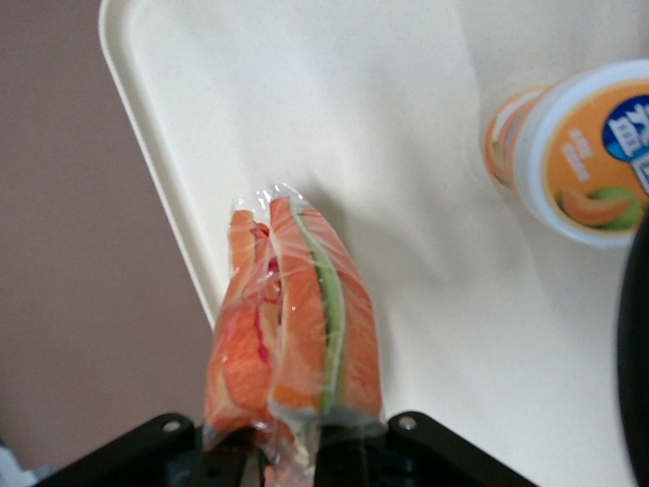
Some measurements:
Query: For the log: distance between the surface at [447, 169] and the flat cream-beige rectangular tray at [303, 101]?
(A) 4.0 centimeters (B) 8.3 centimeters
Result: (B) 8.3 centimeters
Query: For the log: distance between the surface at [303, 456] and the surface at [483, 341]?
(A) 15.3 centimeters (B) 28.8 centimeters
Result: (A) 15.3 centimeters
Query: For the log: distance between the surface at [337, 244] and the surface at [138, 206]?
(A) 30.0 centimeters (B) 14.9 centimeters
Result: (B) 14.9 centimeters
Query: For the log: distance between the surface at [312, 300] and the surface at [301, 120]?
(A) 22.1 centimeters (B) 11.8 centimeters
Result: (B) 11.8 centimeters
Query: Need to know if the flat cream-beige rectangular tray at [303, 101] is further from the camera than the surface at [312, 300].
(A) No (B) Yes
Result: (B) Yes
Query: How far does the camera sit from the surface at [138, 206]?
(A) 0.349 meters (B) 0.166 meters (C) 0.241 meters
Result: (C) 0.241 meters
